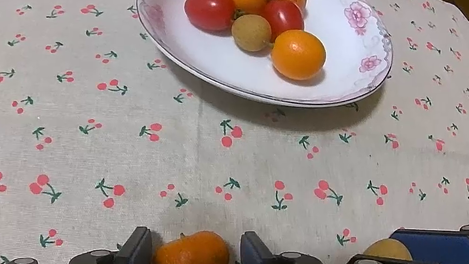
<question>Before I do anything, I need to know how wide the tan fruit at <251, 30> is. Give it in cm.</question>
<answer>Width-wise, the tan fruit at <251, 30> comes in at 2.7 cm.</answer>
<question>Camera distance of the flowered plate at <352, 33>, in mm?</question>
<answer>Looking through the camera, the flowered plate at <352, 33> is about 253 mm away.</answer>
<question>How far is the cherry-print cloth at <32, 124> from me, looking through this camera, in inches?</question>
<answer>The camera sees the cherry-print cloth at <32, 124> at a depth of 7.7 in.</answer>
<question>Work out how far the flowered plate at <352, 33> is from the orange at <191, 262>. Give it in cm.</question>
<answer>The flowered plate at <352, 33> and the orange at <191, 262> are 22.3 cm apart.</answer>
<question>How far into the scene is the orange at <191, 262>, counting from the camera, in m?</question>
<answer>The orange at <191, 262> appears at a camera distance of 0.141 m.</answer>
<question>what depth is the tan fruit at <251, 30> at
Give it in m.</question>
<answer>The tan fruit at <251, 30> has a depth from the camera of 0.222 m.</answer>
